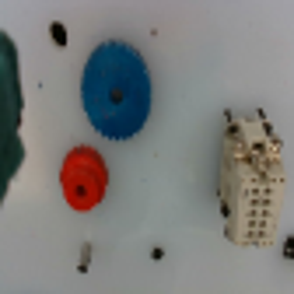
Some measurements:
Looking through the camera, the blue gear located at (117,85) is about 262 millimetres away.
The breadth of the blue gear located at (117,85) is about 70 millimetres.
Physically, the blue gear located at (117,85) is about 99 millimetres in length.
